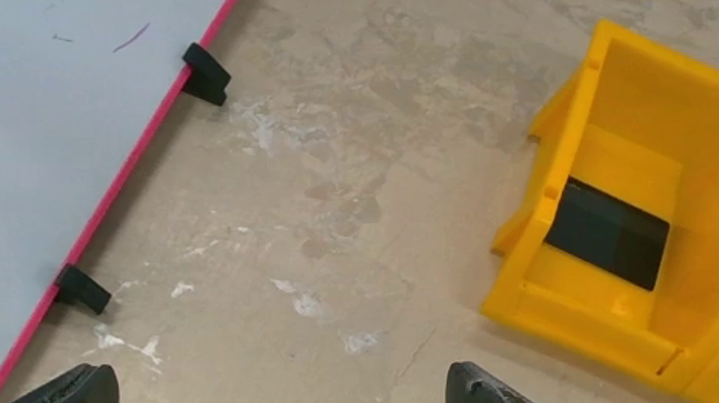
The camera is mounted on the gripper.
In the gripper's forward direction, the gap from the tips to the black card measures 21.9 cm.
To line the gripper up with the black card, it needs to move 19.8 cm to the right.
